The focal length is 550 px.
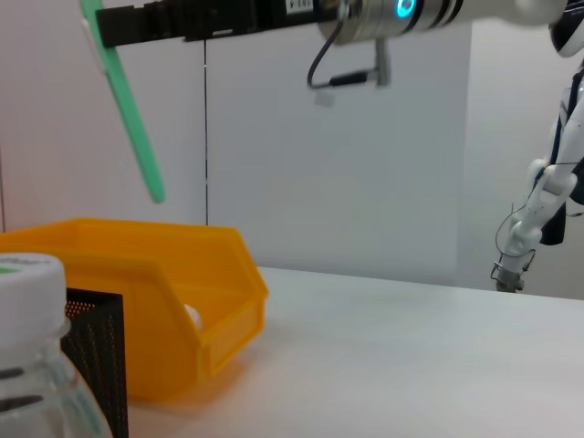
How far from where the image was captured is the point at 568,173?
67.35 inches

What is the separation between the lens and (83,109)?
637mm

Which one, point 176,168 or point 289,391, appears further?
point 176,168

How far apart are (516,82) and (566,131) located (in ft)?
2.328

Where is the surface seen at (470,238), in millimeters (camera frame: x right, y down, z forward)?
(825, 76, 2501)

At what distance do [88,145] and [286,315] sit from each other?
0.304 m

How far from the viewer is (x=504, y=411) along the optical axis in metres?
0.436

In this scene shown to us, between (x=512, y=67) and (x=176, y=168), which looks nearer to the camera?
(x=176, y=168)

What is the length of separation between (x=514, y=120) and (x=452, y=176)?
1792mm

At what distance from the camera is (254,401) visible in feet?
1.465

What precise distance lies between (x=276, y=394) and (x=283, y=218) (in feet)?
1.479

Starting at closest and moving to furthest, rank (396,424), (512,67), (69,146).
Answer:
(396,424) → (69,146) → (512,67)

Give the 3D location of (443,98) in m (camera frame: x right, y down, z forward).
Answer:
(0.221, -0.174, 0.785)

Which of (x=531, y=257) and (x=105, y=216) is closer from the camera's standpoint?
(x=105, y=216)

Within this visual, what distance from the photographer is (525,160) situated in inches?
94.32

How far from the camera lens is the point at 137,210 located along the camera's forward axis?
0.748m

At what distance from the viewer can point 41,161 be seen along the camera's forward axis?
58.2 centimetres

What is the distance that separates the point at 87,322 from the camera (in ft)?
1.057

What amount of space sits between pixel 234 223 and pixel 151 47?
0.986 feet

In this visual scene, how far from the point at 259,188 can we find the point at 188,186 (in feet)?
0.367

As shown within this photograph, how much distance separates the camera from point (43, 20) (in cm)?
57.0

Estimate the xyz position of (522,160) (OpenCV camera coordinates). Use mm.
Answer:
(1011, -264, 2400)

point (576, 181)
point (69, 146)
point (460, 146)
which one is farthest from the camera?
point (576, 181)
